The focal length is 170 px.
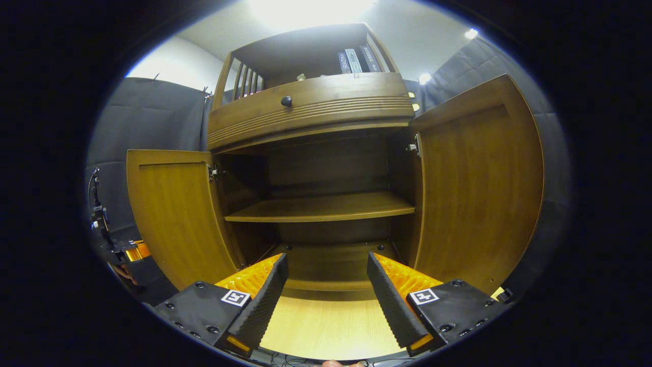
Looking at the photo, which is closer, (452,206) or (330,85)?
(452,206)

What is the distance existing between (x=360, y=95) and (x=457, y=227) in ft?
1.159

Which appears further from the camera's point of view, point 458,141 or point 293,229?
point 293,229

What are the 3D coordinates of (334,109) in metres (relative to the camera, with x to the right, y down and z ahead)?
(0.017, -0.194, 0.323)

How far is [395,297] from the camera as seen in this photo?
0.070 m

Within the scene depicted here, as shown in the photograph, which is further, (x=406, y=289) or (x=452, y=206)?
(x=452, y=206)

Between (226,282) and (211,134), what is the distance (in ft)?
1.520

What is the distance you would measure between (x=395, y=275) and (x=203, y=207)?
1.624ft

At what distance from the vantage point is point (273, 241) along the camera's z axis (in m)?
0.762

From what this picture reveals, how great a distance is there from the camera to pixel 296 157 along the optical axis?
73.7 centimetres

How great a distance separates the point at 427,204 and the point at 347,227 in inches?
19.95

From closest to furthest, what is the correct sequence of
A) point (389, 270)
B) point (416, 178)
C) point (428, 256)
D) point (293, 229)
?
point (389, 270) → point (428, 256) → point (416, 178) → point (293, 229)

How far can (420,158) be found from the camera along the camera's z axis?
0.986 feet

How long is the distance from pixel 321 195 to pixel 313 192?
41mm

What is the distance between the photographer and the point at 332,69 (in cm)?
63.0

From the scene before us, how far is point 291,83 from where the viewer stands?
328 millimetres

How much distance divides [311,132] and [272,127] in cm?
9.7

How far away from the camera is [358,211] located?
39.2 centimetres

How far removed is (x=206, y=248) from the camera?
1.152 ft

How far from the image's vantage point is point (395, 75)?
0.289 meters

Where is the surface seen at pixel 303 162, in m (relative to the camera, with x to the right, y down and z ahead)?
(-0.108, -0.128, 0.737)

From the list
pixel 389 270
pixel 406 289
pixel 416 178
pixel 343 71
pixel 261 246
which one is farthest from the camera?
pixel 261 246

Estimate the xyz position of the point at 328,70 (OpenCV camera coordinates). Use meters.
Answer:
(0.007, -0.682, 0.637)
